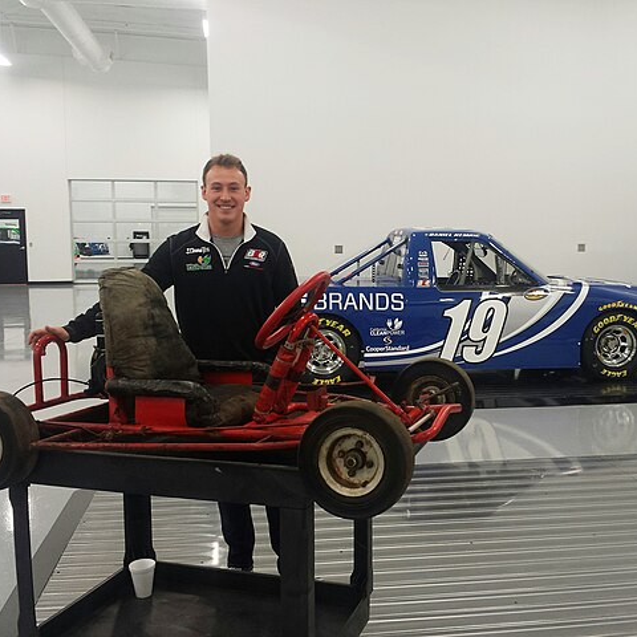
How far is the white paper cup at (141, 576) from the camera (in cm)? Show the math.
Edges: (141, 558), (141, 599)
Real size ~ 13.5 cm
Apparent size = 599 - 558 = 41 px
Focal length ~ 710 px
Depth = focal length * real size / apparent size = 710 * 13.5 / 41 = 233.8 cm
